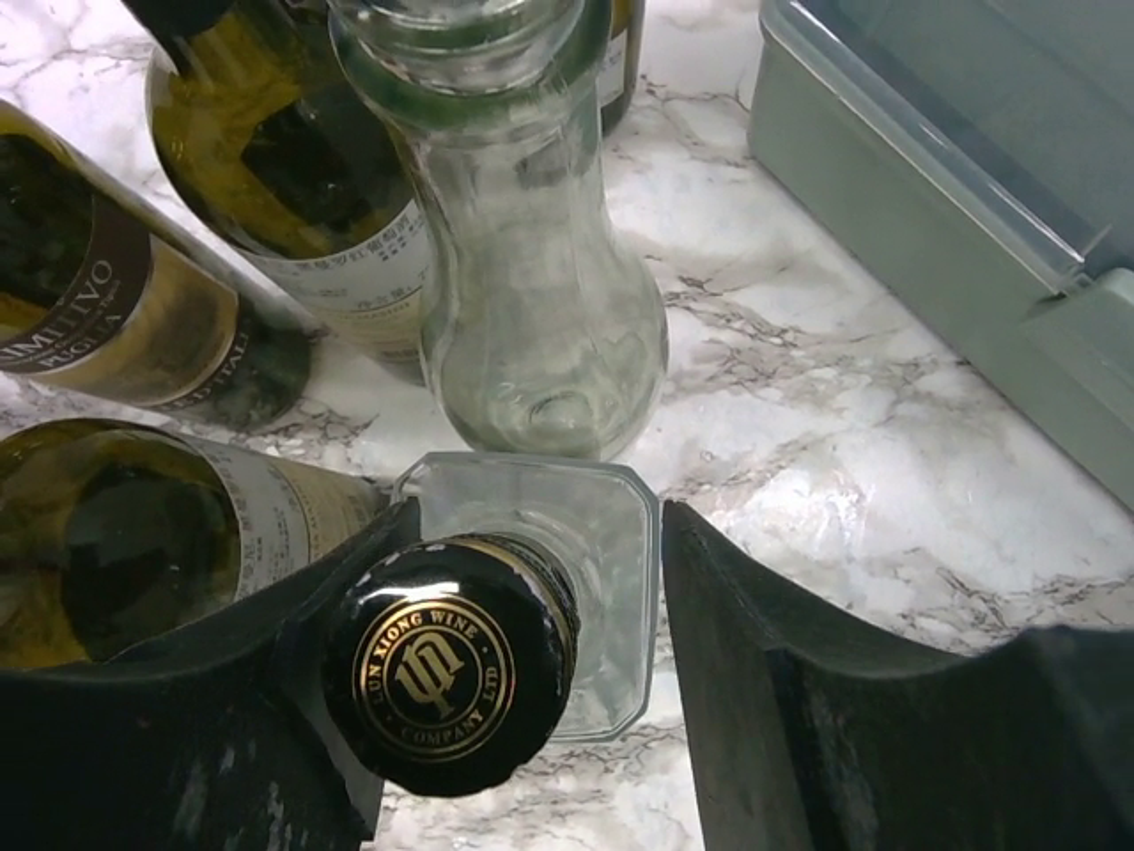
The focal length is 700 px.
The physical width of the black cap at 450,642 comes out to twenty-nine millimetres.
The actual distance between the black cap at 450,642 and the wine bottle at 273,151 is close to one hundred forty-one millimetres.
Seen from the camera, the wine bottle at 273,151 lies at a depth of one hundred sixty-eight millimetres.
